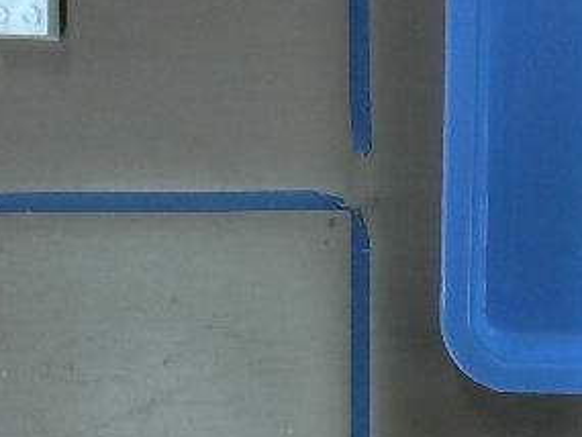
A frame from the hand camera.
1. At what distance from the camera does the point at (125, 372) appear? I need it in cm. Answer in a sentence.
The camera is separated from the point at (125, 372) by 49.6 centimeters.
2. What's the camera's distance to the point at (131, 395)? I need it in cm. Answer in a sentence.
The z-distance from the camera to the point at (131, 395) is 49.7 centimeters.
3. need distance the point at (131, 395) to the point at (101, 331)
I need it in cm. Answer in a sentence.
The vector from the point at (131, 395) to the point at (101, 331) has a length of 3.7 centimeters.
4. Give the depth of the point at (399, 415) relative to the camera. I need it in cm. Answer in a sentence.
The estimated depth of the point at (399, 415) from the camera is 48.8 centimeters.
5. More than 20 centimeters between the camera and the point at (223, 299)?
yes
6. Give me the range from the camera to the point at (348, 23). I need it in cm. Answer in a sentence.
The camera depth at the point at (348, 23) is 48.0 centimeters.
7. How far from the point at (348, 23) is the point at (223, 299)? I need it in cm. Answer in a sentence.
The distance from the point at (223, 299) to the point at (348, 23) is 15.3 centimeters.
